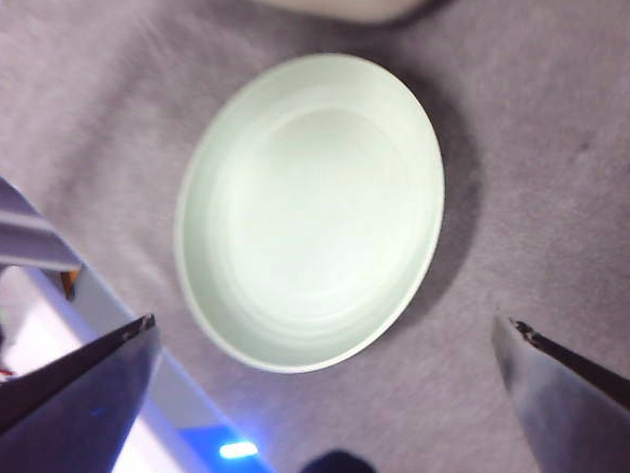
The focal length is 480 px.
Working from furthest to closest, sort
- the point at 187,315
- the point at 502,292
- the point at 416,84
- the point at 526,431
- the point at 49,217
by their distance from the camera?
the point at 49,217
the point at 187,315
the point at 416,84
the point at 502,292
the point at 526,431

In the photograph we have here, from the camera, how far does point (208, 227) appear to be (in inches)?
14.19

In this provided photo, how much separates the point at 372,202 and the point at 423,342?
0.087 metres

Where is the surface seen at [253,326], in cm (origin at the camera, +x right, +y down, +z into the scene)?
(-4.1, 6.0, 32.4)

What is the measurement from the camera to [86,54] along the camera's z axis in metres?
0.515

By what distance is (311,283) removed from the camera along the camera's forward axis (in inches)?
12.25

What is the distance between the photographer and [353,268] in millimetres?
294

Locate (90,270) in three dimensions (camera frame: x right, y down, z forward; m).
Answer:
(-0.205, 0.031, 0.452)

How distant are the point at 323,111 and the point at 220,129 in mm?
79

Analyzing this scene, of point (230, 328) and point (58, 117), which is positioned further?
point (58, 117)

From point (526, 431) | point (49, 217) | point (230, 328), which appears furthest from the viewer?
point (49, 217)

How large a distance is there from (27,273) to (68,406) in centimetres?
48.9

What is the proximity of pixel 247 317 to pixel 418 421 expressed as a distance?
5.12 inches

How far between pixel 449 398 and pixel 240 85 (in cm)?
27.6

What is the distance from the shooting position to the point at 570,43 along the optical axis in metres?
0.251

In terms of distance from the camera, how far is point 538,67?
0.258 metres

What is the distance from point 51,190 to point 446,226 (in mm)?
417

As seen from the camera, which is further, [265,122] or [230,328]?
[265,122]

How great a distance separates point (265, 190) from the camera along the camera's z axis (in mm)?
346

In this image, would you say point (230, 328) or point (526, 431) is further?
point (230, 328)

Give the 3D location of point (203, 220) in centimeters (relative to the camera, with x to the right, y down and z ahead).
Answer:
(-8.2, -1.2, 36.1)

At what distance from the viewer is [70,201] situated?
0.482 meters

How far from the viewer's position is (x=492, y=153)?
263 millimetres
